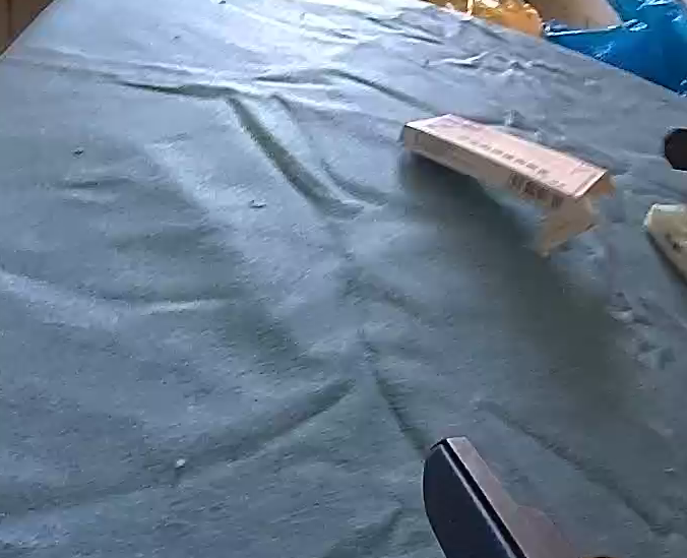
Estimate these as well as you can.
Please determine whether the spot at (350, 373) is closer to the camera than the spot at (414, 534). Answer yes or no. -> no
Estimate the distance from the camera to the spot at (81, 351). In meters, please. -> approx. 0.203 m
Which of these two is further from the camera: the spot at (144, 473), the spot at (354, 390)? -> the spot at (354, 390)
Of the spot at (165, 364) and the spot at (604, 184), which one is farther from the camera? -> the spot at (604, 184)
